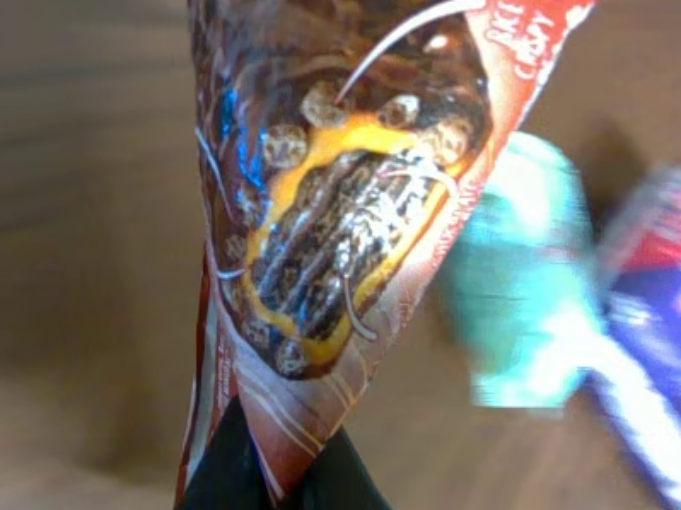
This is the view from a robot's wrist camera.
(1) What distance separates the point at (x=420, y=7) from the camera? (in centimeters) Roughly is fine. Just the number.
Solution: 7
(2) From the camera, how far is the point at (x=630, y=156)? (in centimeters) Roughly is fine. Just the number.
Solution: 34
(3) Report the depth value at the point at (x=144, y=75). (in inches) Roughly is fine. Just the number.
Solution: 8
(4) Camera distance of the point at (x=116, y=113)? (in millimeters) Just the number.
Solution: 190
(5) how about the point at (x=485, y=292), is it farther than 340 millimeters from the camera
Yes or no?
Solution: No.
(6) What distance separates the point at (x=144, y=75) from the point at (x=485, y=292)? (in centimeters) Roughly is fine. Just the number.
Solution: 16
